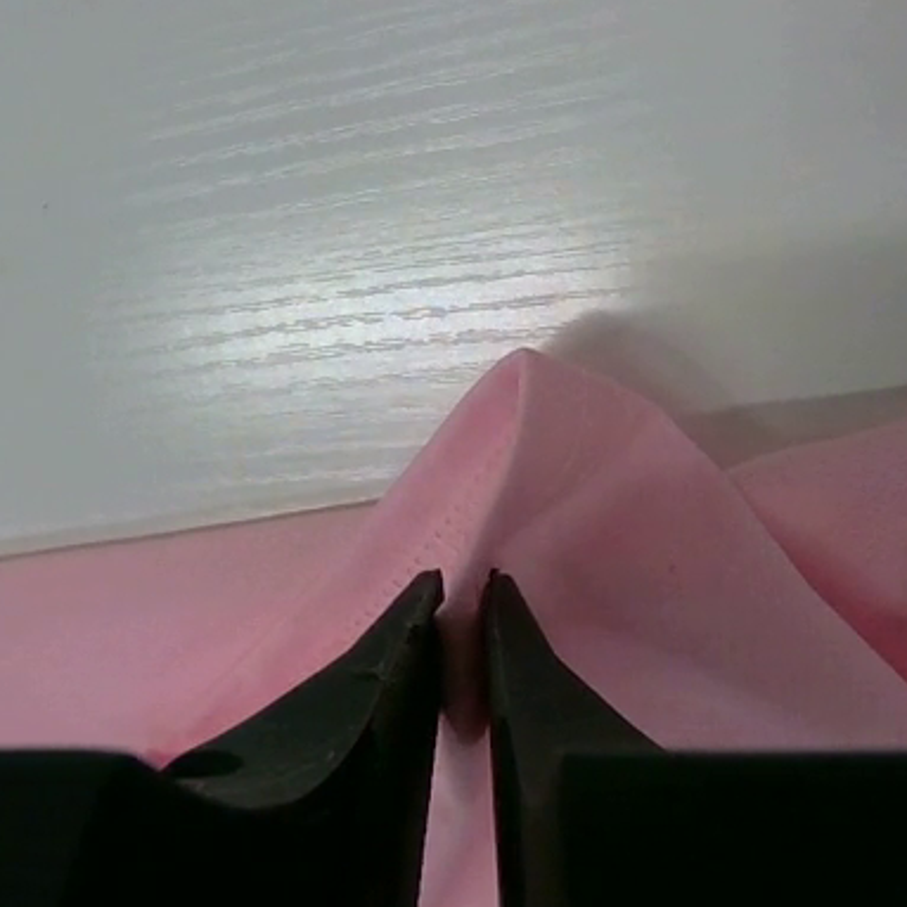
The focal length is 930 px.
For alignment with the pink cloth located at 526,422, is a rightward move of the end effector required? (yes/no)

Yes

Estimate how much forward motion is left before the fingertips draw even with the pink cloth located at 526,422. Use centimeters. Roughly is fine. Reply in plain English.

Something like 3 centimeters.

